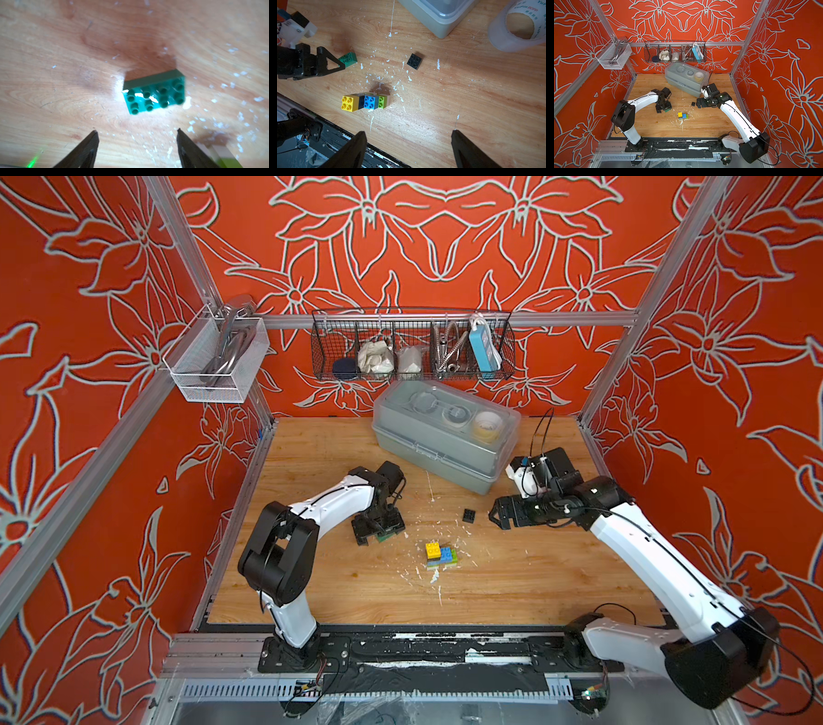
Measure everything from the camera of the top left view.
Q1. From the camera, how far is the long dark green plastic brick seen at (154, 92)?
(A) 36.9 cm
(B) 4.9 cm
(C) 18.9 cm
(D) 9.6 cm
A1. D

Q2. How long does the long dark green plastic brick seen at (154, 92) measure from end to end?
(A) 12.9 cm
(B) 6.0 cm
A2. B

